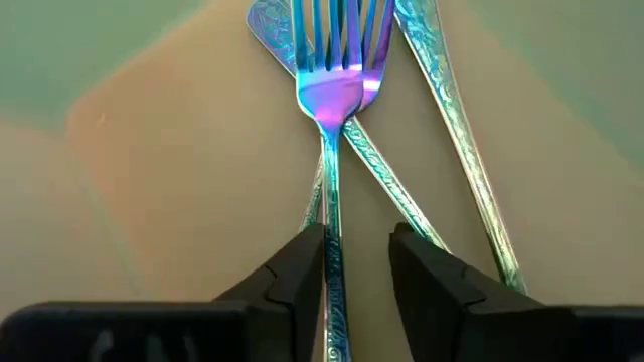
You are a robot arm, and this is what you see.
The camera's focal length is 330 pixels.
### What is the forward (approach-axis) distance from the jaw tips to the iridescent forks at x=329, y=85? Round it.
2 cm

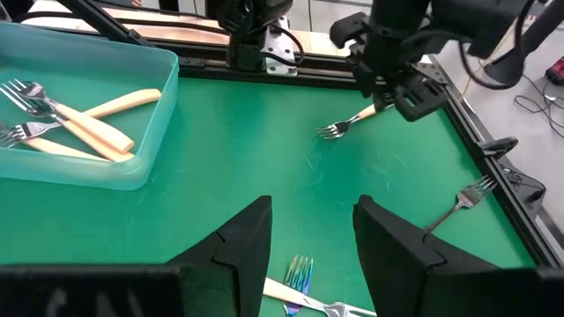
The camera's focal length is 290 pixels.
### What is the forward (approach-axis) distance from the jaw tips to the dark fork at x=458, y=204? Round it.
26 cm

